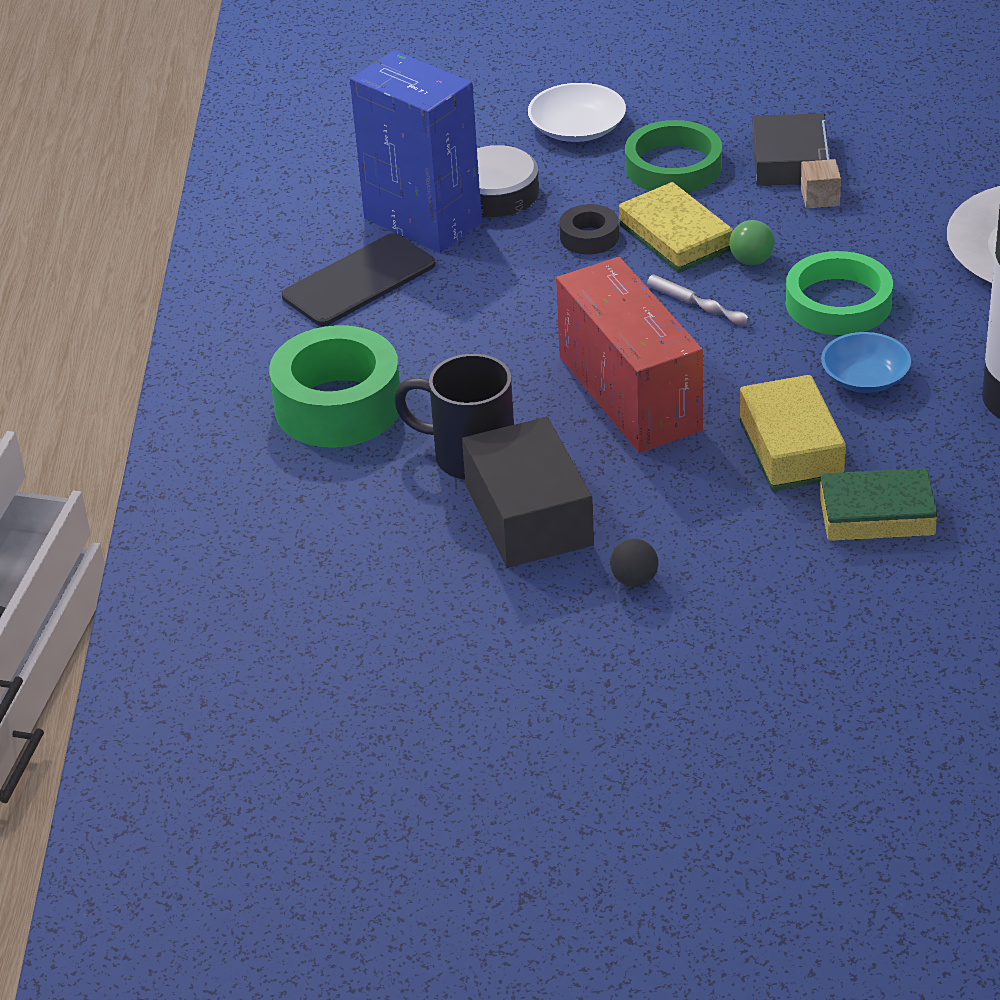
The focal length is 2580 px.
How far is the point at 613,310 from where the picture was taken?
226.6 cm

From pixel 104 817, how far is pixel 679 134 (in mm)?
1010

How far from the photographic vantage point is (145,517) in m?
2.230

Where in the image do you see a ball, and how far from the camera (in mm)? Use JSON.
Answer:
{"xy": [752, 242], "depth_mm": 2430}

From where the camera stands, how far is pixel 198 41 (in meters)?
4.391

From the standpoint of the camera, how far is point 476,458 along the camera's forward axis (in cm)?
218.0

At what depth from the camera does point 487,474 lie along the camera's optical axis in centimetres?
216.4

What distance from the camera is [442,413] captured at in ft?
7.244

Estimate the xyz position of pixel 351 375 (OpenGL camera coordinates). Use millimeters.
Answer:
(-135, 114, -2354)

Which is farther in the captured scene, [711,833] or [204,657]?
[204,657]

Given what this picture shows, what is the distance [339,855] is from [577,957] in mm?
204

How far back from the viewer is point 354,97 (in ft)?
8.057

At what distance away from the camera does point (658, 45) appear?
2.768 meters

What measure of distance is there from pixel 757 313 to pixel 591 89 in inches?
15.65

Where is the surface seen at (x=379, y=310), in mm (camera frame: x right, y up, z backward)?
(-114, 179, -2437)

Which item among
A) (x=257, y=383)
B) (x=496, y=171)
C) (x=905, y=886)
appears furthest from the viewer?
(x=496, y=171)

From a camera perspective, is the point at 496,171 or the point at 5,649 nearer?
the point at 496,171

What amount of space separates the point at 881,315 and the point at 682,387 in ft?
0.821
